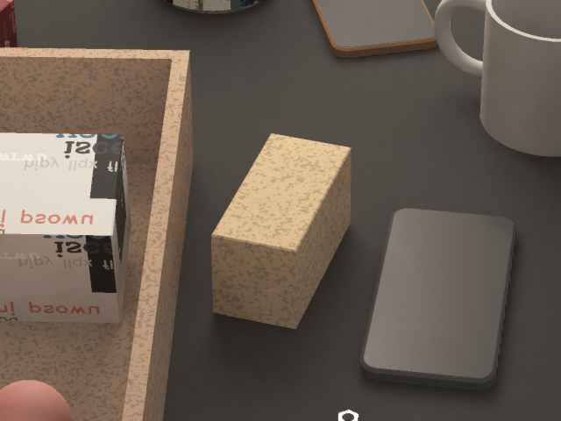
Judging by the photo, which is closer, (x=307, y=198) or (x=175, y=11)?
(x=307, y=198)

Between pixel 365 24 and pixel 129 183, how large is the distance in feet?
0.706

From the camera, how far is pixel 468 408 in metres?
1.196

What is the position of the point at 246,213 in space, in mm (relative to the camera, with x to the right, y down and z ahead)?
(-18, 2, 1244)

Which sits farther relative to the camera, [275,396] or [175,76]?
[175,76]

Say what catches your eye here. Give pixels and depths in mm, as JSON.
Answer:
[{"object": "box", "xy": [281, 231], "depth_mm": 1231}, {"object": "phone", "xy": [440, 300], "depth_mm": 1254}]

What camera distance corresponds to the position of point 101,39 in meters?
1.485

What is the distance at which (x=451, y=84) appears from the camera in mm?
1440

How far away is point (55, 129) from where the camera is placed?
135.6cm

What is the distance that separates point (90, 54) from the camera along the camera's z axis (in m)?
1.329

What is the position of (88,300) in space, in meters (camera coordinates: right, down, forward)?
(-0.100, 0.047, 1.235)

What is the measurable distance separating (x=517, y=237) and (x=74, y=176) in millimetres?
257

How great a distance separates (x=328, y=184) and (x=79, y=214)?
14.2 centimetres

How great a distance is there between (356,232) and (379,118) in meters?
0.115

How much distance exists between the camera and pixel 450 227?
1.307m

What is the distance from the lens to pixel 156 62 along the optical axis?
4.352 ft

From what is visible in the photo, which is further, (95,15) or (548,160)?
(95,15)

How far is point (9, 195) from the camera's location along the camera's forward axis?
1.215 meters
